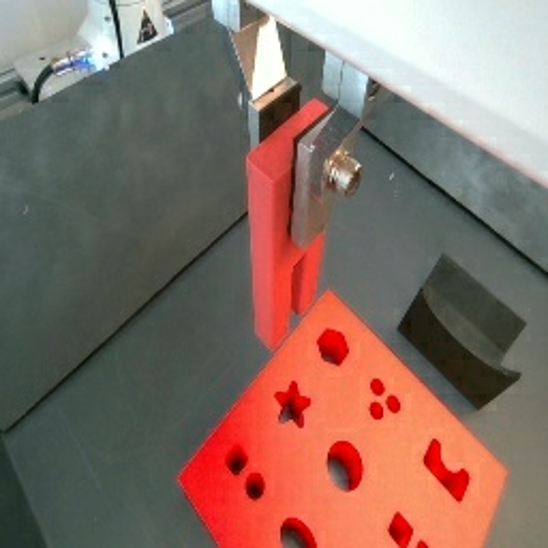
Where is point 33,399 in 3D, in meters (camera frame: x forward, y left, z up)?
(0.365, 0.258, -0.102)

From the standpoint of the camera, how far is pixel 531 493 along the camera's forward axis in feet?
1.21

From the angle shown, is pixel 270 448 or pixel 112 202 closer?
pixel 270 448

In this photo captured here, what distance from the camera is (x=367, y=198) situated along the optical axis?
55.5cm

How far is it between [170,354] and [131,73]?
10.02 inches

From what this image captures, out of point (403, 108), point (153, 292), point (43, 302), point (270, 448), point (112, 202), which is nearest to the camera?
point (270, 448)

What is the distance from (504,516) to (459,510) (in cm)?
9.1

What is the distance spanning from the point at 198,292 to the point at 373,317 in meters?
0.24

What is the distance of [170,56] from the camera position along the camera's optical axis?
418mm

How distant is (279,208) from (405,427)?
285 mm

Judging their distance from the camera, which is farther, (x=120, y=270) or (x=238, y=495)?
(x=120, y=270)

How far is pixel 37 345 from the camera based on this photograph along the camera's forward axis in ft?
1.18

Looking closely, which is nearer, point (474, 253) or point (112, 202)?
point (112, 202)

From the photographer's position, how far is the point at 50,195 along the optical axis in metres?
0.35

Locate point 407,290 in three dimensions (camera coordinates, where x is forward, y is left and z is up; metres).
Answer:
(0.478, -0.200, -0.015)

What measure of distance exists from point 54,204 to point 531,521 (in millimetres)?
567

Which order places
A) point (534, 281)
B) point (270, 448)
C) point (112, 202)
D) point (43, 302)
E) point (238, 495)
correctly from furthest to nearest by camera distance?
point (534, 281)
point (112, 202)
point (43, 302)
point (270, 448)
point (238, 495)

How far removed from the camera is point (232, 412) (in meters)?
0.34

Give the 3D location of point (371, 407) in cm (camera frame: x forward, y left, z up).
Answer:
(35.5, -11.0, -10.5)

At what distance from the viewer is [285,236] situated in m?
0.14

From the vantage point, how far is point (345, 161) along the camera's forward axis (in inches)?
4.32

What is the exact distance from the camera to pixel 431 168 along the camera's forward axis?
57.8 cm

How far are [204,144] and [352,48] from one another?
412 millimetres
